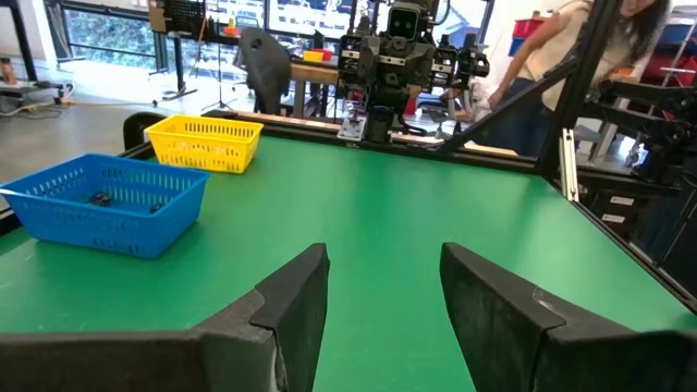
**How far must the end effector move forward until its tips are level with the blue bin @ column 126, row 228?**
approx. 8 in

**In the photo, does the blue bin @ column 126, row 228 appear to the left of the hand?**
yes

